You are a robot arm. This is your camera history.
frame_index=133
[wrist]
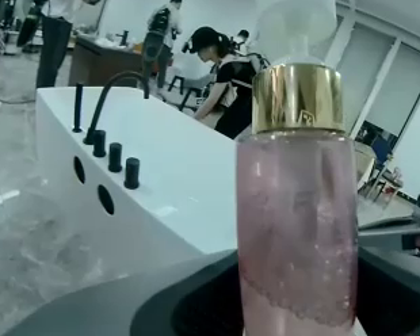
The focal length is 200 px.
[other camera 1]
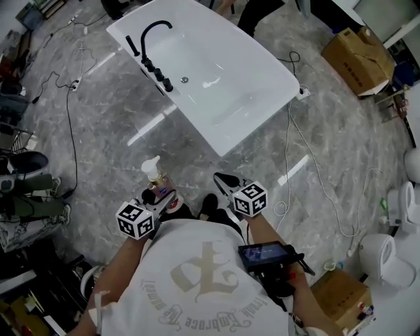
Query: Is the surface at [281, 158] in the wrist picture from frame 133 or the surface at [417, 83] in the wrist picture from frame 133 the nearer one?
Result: the surface at [281, 158] in the wrist picture from frame 133
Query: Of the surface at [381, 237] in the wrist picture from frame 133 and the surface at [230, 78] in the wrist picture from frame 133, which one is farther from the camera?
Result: the surface at [230, 78] in the wrist picture from frame 133
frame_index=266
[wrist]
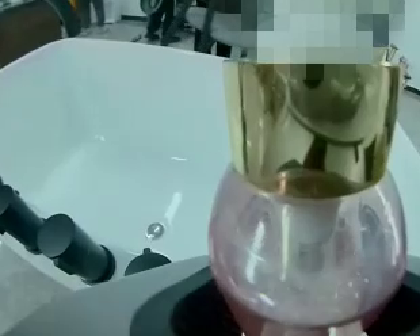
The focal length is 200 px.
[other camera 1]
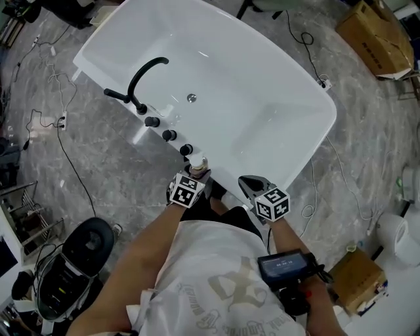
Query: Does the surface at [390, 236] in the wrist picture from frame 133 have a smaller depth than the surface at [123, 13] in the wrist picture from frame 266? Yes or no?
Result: yes
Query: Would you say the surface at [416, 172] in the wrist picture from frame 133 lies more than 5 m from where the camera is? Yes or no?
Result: no
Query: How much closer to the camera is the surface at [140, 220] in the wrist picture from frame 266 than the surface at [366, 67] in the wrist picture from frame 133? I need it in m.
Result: 1.82 m
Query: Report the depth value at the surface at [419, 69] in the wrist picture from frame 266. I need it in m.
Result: approximately 1.93 m
